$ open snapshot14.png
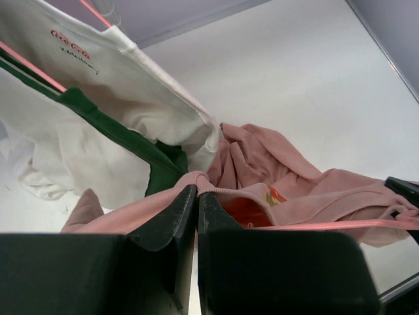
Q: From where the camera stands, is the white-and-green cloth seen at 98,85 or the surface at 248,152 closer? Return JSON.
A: {"estimate": "white-and-green cloth seen at 98,85"}
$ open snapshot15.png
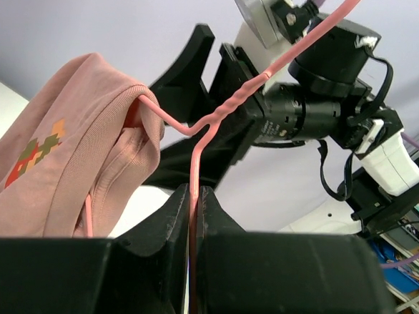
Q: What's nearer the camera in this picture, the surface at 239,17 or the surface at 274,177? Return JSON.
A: {"estimate": "surface at 239,17"}
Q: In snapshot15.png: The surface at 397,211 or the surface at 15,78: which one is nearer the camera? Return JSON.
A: {"estimate": "surface at 397,211"}
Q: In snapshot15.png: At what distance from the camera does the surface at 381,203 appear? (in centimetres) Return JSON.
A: {"estimate_cm": 45.2}
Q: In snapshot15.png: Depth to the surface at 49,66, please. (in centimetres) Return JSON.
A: {"estimate_cm": 66.1}
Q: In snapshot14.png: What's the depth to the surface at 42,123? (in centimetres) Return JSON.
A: {"estimate_cm": 49.0}
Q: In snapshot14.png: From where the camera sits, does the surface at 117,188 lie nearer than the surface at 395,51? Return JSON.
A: {"estimate": true}
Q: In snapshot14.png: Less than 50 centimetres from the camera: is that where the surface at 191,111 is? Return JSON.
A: {"estimate": true}
